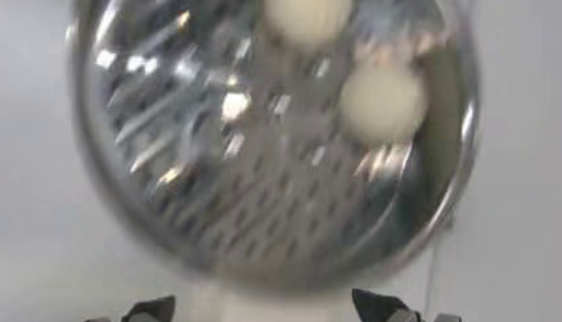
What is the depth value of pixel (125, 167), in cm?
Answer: 30 centimeters
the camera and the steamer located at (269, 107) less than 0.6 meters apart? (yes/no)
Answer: yes
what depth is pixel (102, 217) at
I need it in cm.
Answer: 44 centimeters
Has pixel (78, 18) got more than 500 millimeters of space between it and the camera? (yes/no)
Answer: no
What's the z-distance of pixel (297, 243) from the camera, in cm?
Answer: 35 centimeters
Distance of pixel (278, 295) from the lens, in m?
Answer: 0.28 meters
